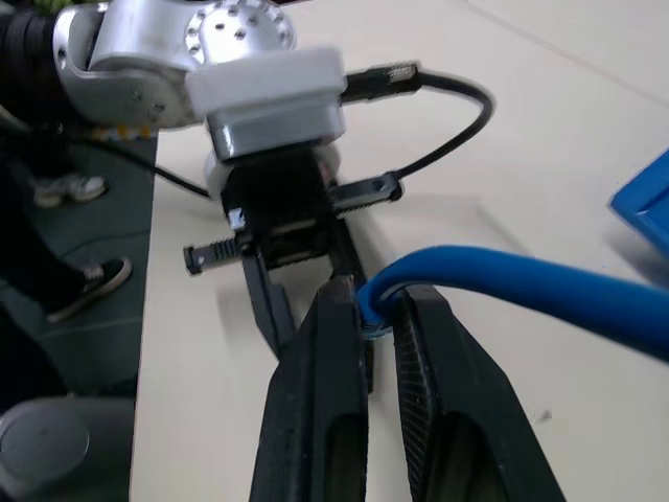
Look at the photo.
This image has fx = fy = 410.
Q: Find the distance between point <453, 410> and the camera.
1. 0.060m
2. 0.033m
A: 1
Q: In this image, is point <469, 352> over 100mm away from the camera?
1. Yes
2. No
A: 2
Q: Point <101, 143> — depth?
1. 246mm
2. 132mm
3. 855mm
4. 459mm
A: 1
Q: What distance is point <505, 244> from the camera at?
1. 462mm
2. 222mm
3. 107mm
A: 2
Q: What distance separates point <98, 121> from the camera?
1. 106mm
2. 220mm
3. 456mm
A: 2
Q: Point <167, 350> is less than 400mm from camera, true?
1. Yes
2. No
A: 1
